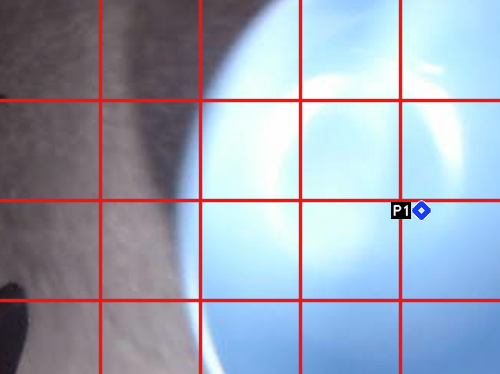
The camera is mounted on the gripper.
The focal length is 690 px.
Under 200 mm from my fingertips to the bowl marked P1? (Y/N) Y
